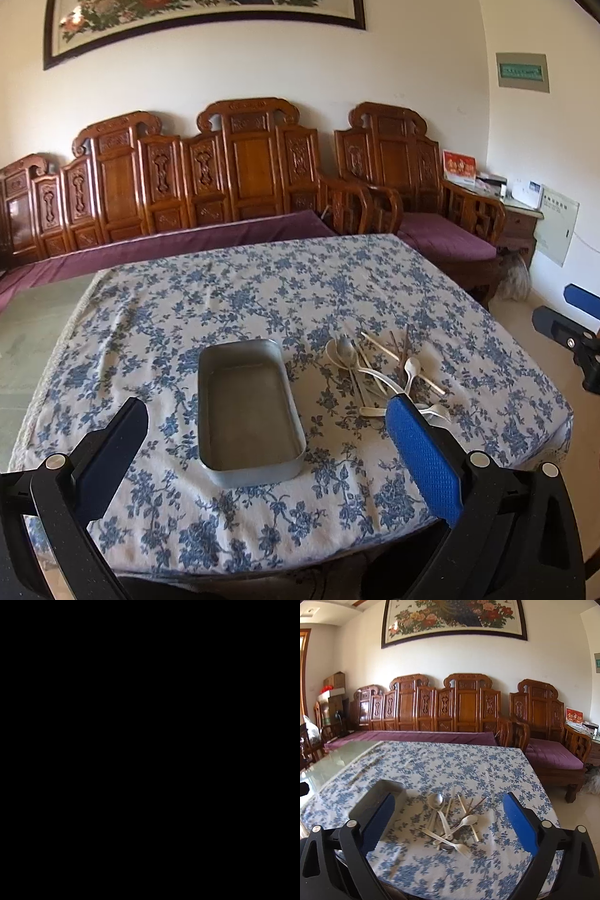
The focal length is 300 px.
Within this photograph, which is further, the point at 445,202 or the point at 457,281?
the point at 445,202

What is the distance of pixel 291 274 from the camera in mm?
732

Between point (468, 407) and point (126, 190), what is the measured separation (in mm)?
1625

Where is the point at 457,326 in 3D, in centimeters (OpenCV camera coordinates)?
(34.2, 5.3, 56.8)

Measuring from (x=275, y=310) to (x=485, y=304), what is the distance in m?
1.330

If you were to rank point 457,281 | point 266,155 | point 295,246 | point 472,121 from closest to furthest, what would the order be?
point 295,246
point 457,281
point 266,155
point 472,121

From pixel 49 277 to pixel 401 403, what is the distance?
4.962 feet

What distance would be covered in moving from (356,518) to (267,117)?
5.236 feet

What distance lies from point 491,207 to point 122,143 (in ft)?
6.336

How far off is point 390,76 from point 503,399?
1781 millimetres

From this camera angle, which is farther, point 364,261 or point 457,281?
point 457,281

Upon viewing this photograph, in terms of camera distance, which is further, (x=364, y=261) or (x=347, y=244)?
(x=347, y=244)

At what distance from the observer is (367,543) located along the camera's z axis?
250 millimetres

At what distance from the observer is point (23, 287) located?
36.99 inches

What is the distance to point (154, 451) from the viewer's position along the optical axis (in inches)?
12.74

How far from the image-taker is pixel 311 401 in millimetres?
417

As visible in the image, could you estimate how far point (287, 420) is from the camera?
38.6 cm

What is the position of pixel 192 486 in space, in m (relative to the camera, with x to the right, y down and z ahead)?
(-0.126, 0.229, 0.290)

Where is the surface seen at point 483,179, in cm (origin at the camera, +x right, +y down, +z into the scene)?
(127.7, -82.8, 161.2)

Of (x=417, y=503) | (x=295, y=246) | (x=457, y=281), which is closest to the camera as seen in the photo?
(x=417, y=503)

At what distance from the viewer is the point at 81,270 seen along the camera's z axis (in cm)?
105.1

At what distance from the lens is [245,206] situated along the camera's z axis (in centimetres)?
144.4

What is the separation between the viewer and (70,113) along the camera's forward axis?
3.249 feet
